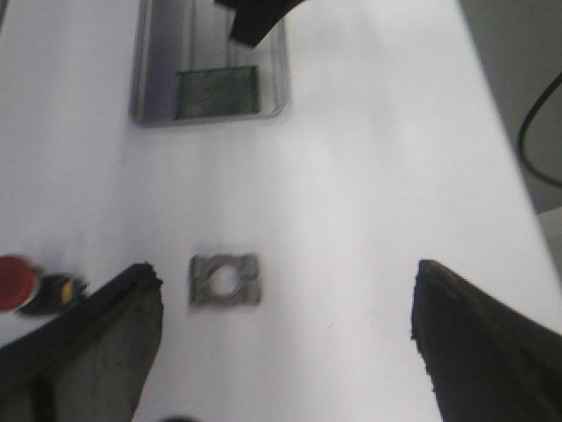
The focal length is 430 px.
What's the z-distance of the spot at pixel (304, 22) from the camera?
Around 433 mm.
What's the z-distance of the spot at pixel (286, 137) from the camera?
Around 384 mm.
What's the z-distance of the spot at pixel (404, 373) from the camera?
Around 305 mm.
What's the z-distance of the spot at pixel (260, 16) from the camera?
Around 327 mm.
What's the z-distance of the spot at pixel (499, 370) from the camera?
Around 77 mm.
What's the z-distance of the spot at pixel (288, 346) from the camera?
Around 318 mm.
